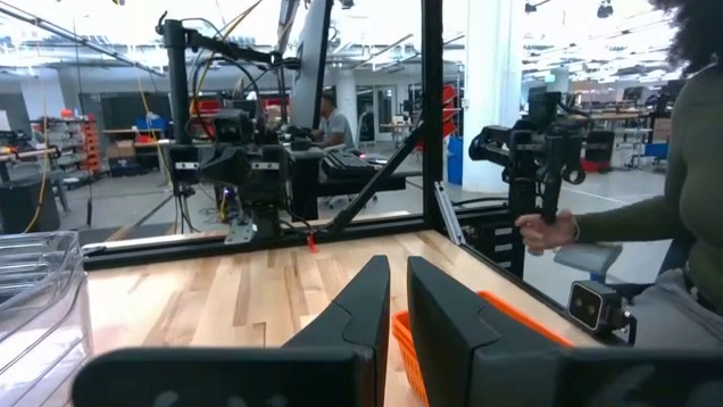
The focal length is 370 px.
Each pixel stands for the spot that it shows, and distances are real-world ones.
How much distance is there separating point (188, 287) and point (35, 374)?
169mm

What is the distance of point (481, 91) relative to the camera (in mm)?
3307

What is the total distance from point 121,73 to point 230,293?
13.838 ft

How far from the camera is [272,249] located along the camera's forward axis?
58.8cm

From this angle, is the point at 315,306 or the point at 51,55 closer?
the point at 315,306

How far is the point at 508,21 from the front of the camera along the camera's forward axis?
10.006ft

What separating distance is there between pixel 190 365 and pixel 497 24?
11.791 feet

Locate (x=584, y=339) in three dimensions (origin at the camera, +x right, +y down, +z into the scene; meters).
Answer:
(0.219, 0.134, 0.355)

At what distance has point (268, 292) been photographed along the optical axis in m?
0.459

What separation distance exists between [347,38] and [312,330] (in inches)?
159.99

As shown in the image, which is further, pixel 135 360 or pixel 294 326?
pixel 294 326

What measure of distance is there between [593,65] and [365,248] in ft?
13.507

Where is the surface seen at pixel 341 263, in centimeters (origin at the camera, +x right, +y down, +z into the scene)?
(-2.8, 8.4, 52.1)

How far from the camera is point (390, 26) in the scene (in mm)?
3750

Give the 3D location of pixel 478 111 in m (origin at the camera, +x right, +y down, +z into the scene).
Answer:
(1.068, -0.838, 3.367)

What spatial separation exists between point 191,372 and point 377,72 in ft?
13.417

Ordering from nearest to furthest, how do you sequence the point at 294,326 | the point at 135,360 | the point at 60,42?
1. the point at 135,360
2. the point at 294,326
3. the point at 60,42

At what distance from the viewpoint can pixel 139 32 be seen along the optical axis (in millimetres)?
3607

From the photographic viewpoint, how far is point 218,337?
1.256ft

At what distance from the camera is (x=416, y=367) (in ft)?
0.988

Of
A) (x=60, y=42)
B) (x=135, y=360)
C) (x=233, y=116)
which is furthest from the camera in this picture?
(x=60, y=42)

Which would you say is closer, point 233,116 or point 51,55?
point 233,116

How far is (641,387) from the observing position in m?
0.035
